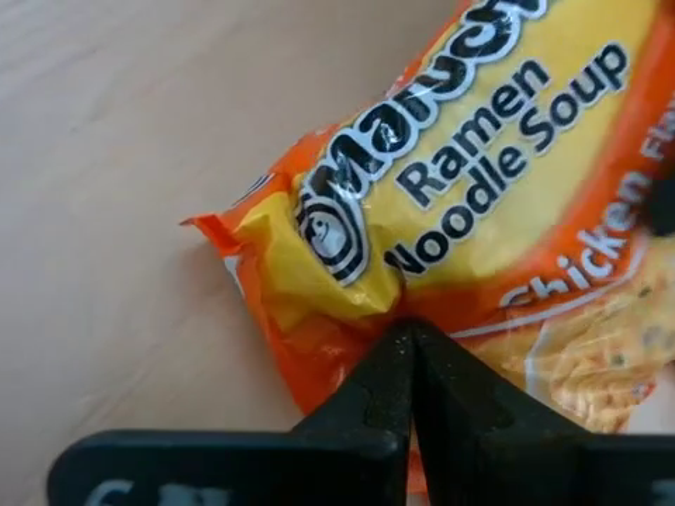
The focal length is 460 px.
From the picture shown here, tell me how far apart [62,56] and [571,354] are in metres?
0.138

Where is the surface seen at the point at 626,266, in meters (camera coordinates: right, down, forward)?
(0.065, 0.003, 0.098)

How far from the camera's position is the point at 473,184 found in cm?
9.2

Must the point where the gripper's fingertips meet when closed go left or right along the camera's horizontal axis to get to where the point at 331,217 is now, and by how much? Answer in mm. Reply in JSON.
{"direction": "left", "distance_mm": 18}

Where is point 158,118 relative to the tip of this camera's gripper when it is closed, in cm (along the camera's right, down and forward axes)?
(-6.1, -5.4, 0.8)

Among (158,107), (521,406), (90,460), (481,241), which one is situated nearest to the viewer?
(90,460)

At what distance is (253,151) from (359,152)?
1.63 inches

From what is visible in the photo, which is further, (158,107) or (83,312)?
(158,107)

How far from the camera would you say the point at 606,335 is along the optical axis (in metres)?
0.100

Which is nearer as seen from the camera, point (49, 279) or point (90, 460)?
point (90, 460)

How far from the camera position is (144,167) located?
0.111 meters

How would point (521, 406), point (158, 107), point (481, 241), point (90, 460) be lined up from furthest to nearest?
point (158, 107) > point (481, 241) > point (521, 406) > point (90, 460)

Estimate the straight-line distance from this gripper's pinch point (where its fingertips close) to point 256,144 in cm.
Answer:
6.5

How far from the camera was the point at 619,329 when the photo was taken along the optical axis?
0.101 metres

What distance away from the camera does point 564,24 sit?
0.296 feet

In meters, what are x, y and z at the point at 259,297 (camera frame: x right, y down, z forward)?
(-0.016, 0.009, 0.097)

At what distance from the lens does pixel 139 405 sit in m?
0.094

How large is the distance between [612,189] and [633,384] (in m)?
0.049

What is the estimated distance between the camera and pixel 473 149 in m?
0.092

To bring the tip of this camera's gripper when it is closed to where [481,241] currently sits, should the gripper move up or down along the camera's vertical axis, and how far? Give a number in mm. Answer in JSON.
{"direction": "up", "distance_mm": 23}

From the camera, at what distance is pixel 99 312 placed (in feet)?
0.318

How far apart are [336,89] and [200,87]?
1.64 inches

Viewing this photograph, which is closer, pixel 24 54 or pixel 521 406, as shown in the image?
pixel 521 406

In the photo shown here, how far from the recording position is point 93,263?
0.100 meters

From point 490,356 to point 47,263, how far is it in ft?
0.312

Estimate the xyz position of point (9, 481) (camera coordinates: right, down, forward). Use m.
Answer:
(-0.057, 0.040, 0.082)

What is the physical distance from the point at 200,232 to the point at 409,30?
0.112m
